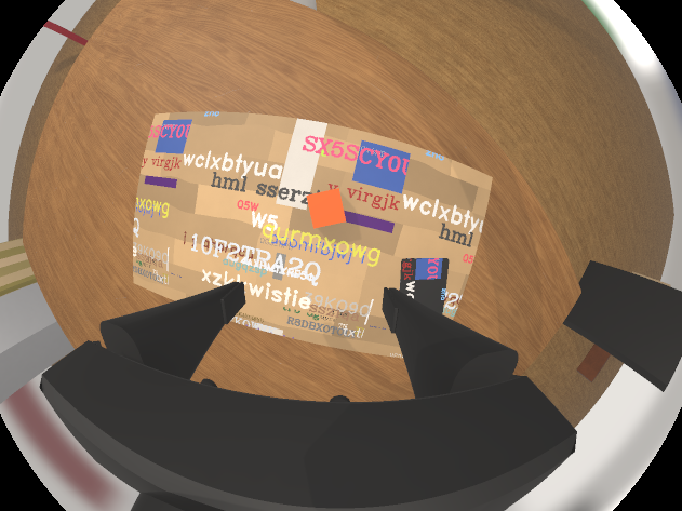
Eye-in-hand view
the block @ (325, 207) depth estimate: 0.20 m.
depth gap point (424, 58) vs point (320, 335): 0.51 m.
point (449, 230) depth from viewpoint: 0.22 m.
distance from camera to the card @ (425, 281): 0.23 m.
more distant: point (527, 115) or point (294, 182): Point (527, 115).
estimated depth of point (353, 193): 0.22 m.
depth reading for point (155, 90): 0.18 m.
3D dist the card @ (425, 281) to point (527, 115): 1.31 m.
